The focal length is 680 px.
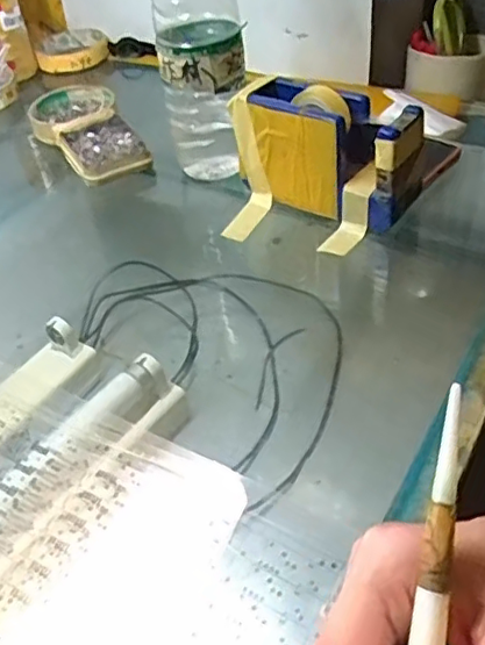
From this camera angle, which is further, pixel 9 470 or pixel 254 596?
pixel 9 470

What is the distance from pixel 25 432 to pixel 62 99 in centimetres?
42.9

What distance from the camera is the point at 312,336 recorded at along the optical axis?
64.8 cm

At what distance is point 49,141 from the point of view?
2.092 feet

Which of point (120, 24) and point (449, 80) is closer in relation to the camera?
point (449, 80)

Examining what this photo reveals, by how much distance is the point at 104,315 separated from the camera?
2.210ft

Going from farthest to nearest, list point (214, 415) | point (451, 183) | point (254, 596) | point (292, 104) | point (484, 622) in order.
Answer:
point (451, 183) > point (214, 415) > point (292, 104) > point (254, 596) > point (484, 622)

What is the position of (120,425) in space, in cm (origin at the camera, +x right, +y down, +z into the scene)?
(-6.5, 5.5, 37.3)

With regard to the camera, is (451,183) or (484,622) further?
(451,183)

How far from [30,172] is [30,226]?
100 millimetres

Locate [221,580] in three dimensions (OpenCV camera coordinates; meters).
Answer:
(-0.009, 0.110, 0.306)

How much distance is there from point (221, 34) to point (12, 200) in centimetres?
45.0

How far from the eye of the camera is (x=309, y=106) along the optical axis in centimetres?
46.0

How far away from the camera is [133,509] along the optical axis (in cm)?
33.7

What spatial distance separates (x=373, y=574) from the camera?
0.22 m

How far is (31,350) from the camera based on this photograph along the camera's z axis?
69.1 cm

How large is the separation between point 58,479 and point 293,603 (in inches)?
5.22

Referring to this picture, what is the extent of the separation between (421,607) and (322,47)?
0.57 metres

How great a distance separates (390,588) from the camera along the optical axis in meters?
0.22

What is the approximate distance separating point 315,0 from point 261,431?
39.8 cm

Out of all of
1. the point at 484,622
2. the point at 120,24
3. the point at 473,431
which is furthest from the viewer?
the point at 120,24

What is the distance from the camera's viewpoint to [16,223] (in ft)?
2.71

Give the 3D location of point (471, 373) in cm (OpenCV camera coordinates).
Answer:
(12.7, 2.8, 38.3)
